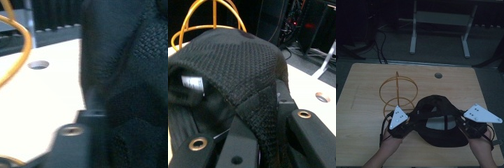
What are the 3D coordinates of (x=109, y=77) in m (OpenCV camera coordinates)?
(0.011, -0.003, 0.092)

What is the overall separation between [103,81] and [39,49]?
504mm

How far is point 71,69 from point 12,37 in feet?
6.446

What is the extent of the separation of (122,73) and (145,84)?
1.3 cm

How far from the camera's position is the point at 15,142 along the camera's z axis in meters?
0.300

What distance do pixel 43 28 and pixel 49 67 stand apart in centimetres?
206.0

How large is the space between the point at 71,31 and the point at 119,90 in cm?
254.4

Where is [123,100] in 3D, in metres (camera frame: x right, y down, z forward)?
(0.016, 0.007, 0.083)

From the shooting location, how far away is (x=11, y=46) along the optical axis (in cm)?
208.5

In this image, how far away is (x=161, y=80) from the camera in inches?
2.75

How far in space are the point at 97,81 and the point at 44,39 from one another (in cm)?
228.9

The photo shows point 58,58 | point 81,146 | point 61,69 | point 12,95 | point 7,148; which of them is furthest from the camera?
point 58,58

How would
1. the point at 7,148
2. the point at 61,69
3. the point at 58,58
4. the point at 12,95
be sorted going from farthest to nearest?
1. the point at 58,58
2. the point at 61,69
3. the point at 12,95
4. the point at 7,148

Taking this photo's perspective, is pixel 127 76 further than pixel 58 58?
No

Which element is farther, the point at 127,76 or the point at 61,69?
the point at 61,69

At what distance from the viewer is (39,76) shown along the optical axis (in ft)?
1.495

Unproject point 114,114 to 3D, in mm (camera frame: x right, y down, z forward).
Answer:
(13, 13, 86)

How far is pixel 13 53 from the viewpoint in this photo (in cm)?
197.5

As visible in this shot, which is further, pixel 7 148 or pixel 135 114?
pixel 7 148

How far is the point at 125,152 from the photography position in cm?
8.0

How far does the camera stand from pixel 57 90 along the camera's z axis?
0.410 meters

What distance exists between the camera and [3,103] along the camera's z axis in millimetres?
375

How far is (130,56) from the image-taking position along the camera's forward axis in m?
0.084
